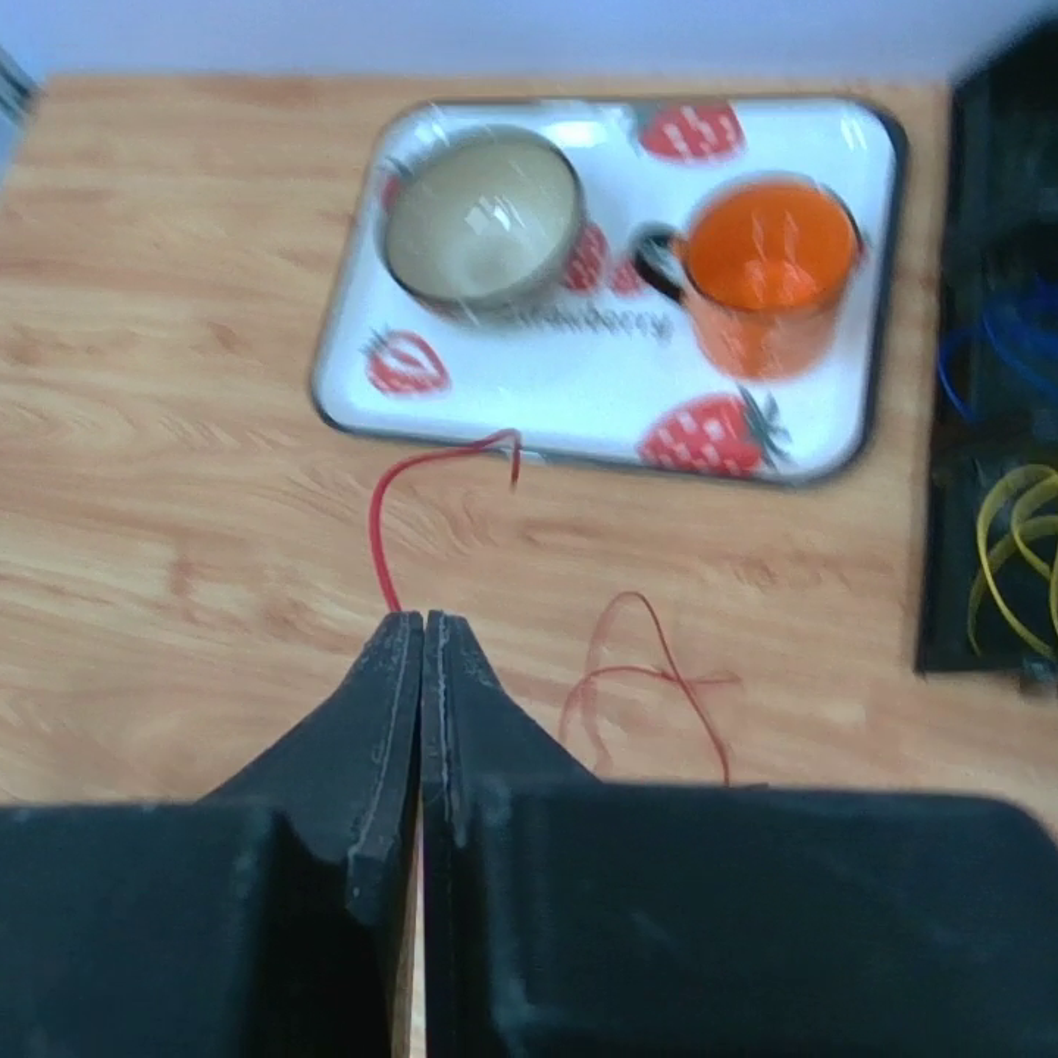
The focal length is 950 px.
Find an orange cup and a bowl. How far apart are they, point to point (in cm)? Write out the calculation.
Orange cup: at (756, 269), depth: about 55.4 cm
Bowl: at (481, 229), depth: about 63.5 cm
Gap in the image plane: about 16.3 cm
Depth gap = 63.5 - 55.4 = 8.1 cm
Distance = sqrt(gap in the image plane^2 + depth gap^2) = sqrt(16.3^2 + 8.1^2) = 18.2 cm
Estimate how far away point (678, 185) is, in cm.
62.6
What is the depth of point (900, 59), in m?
0.59
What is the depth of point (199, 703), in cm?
61.9
